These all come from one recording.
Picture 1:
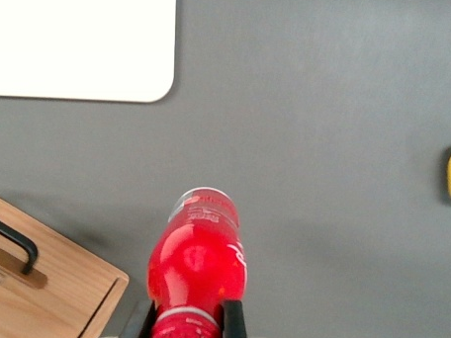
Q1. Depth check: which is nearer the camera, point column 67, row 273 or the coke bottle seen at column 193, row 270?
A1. coke bottle seen at column 193, row 270

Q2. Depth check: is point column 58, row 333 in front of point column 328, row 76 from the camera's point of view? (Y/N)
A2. Y.

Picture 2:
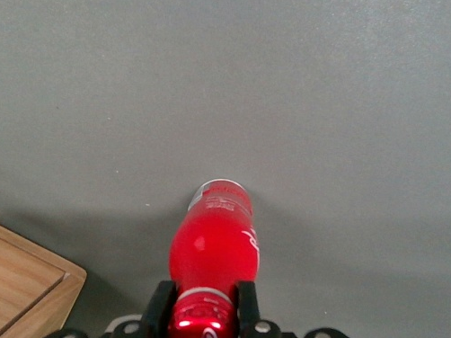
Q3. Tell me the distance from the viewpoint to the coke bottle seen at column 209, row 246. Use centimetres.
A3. 16.0

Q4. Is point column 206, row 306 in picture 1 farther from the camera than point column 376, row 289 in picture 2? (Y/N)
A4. N.

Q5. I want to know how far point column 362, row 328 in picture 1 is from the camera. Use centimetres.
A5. 55.5

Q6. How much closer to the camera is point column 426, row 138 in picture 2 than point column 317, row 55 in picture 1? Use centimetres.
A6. 20.9

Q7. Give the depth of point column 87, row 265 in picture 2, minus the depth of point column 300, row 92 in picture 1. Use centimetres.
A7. -19.2

